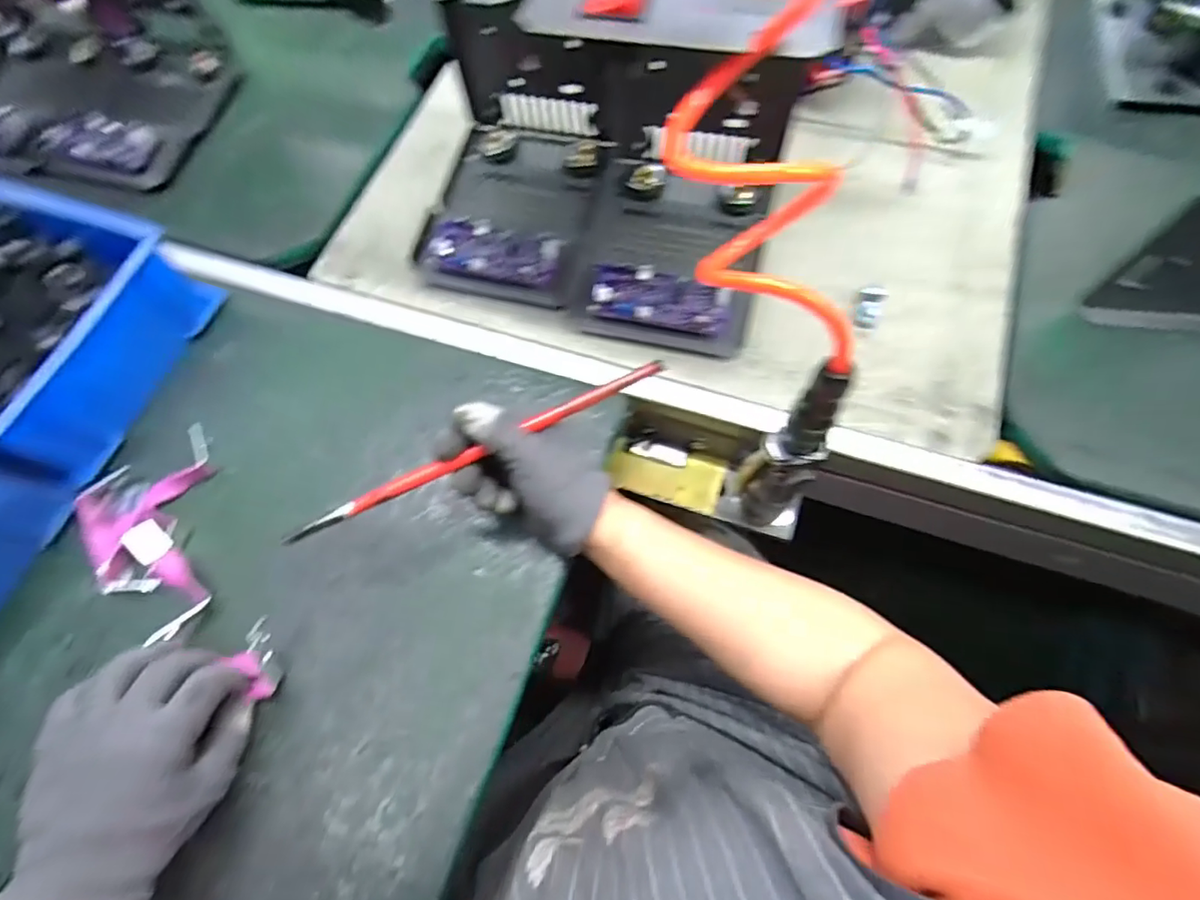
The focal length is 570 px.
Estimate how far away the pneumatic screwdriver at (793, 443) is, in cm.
38.9
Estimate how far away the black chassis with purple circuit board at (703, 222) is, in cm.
46.9
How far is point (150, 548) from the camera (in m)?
0.410
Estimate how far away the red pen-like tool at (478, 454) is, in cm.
36.5
